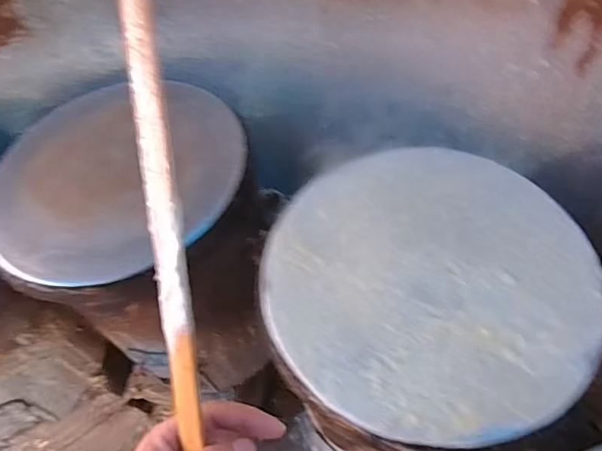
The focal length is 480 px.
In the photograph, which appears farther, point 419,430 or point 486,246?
point 486,246

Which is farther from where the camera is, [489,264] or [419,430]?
[489,264]

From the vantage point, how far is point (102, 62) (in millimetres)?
881

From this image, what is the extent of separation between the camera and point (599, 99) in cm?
83.0

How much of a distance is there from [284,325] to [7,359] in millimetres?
572

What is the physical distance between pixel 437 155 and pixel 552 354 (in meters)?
0.292

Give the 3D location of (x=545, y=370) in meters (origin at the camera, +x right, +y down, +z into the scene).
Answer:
(0.244, 0.144, 0.483)

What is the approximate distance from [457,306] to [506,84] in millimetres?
503

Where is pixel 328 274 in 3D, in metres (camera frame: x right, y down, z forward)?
(0.032, 0.057, 0.560)

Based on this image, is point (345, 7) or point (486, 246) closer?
point (486, 246)

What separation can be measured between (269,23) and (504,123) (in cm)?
46.8

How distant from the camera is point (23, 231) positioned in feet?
2.138

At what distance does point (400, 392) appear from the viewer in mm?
486

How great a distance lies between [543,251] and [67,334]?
2.798 feet

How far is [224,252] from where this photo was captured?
31.04 inches

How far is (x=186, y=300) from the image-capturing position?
0.840ft

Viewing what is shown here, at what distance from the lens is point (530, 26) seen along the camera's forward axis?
76.2 centimetres

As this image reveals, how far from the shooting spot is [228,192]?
25.58 inches

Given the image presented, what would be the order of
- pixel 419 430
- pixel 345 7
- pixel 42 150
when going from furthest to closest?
1. pixel 345 7
2. pixel 42 150
3. pixel 419 430

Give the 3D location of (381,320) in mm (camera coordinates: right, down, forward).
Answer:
(88, 104, 527)

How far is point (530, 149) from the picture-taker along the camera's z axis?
3.072ft

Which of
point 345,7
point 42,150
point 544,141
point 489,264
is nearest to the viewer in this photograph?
point 489,264

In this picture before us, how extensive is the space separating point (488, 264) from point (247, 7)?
58.1 centimetres
